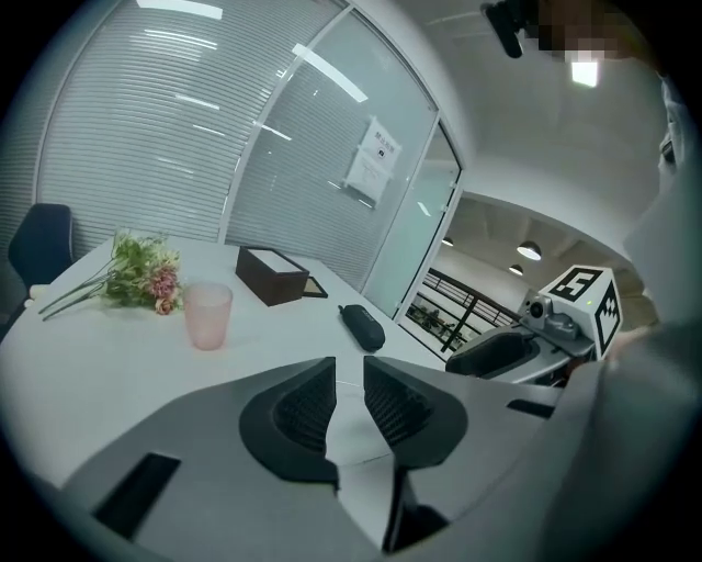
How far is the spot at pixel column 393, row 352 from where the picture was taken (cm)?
42.1 centimeters

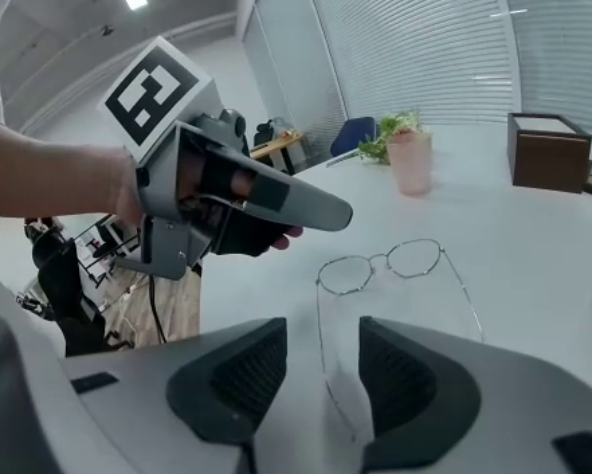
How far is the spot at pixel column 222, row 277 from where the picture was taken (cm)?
32.7 centimeters

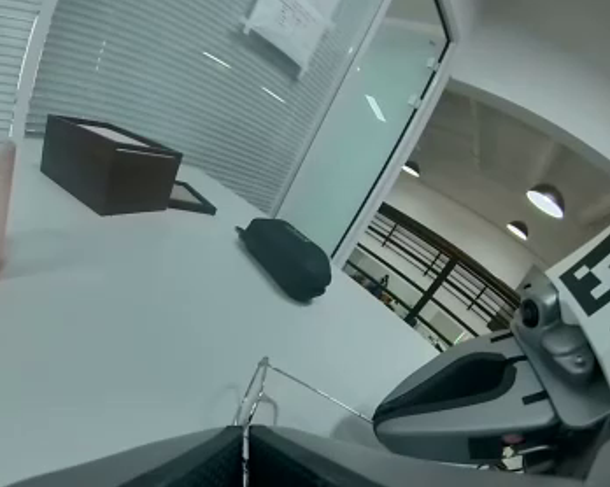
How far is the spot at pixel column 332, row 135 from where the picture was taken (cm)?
138.9 centimeters

